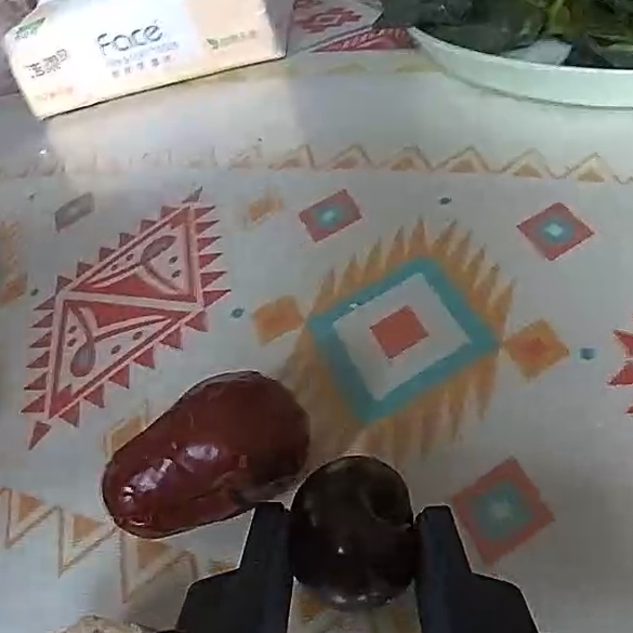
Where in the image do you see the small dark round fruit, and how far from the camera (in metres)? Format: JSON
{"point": [353, 541], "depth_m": 0.12}
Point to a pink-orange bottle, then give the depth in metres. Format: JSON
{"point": null, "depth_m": null}
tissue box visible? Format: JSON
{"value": true}
